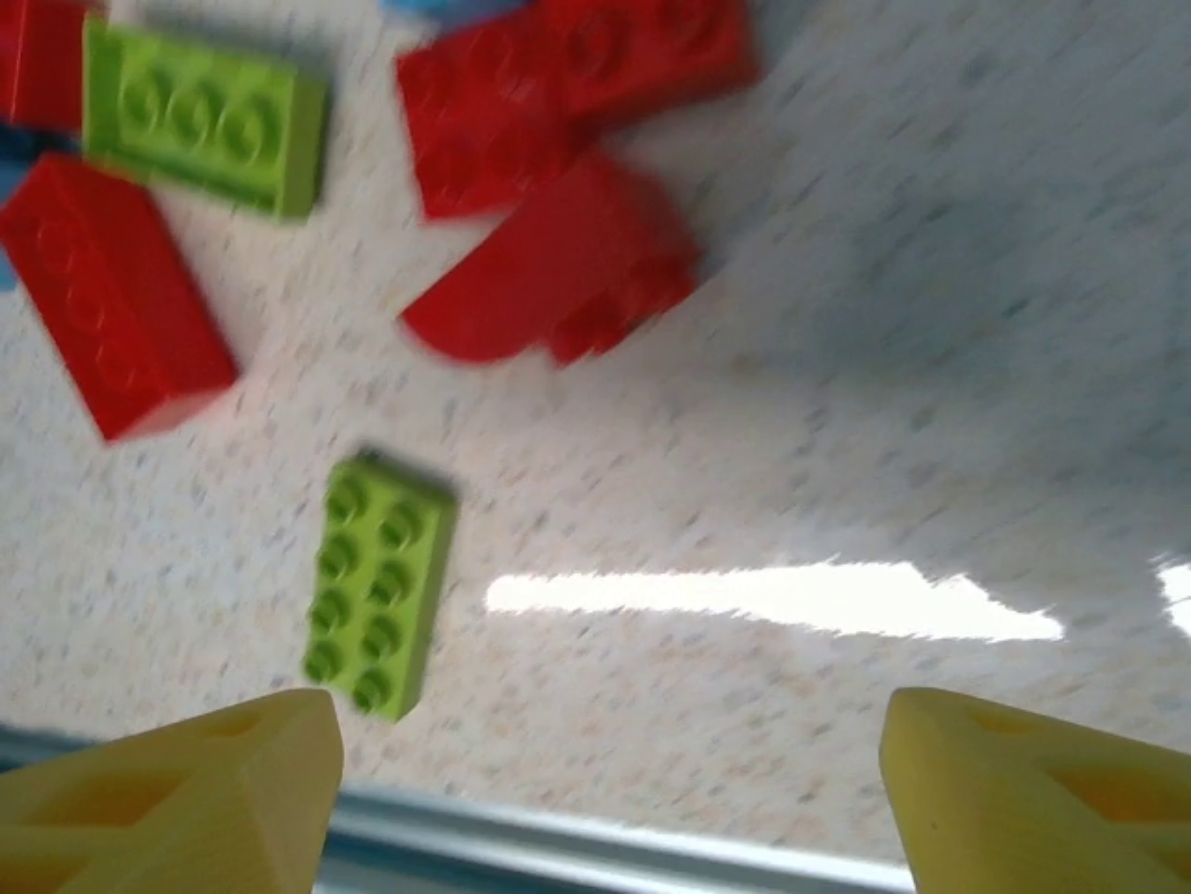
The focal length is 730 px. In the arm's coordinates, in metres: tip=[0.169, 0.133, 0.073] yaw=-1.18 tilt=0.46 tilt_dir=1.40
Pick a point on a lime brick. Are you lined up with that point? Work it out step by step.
Lime brick: pixel (382, 587)
Where the gripper would land: (729, 555)
Gap right in the image ≈ -0.082 m
Gap up in the image ≈ -0.015 m
Image right, in the arm's axes = (cos(yaw), sin(yaw)) = (cos(-1.18), sin(-1.18)) = (0.381, -0.925)
Image up, in the arm's axes = (-sin(yaw), cos(yaw)) = (0.925, 0.381)
Move = gap right × image right + gap up × image up = -0.082 × (0.381, -0.925) + (-0.015) × (0.925, 0.381) = (-0.045, 0.070) m
Goal = tip + move = (0.169, 0.133) + (-0.045, 0.070) = (0.124, 0.203) m
Distance to move = √((-0.045)² + 0.070²) = 0.083 m
Lined up (within 0.02 m)? 0.083 ≥ 0.02, so no
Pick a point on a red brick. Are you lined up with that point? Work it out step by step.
Red brick: pixel (112, 298)
Where the gripper would land: (729, 555)
Gap right in the image ≈ -0.147 m
Gap up in the image ≈ 0.054 m
Image right, in the arm's axes = (cos(yaw), sin(yaw)) = (cos(-1.18), sin(-1.18)) = (0.381, -0.925)
Image up, in the arm's axes = (-sin(yaw), cos(yaw)) = (0.925, 0.381)
Move = gap right × image right + gap up × image up = -0.147 × (0.381, -0.925) + 0.054 × (0.925, 0.381) = (-0.006, 0.157) m
Goal = tip + move = (0.169, 0.133) + (-0.006, 0.157) = (0.163, 0.290) m
Distance to move = √((-0.006)² + 0.157²) = 0.157 m
Lined up (within 0.02 m)? 0.157 ≥ 0.02, so no
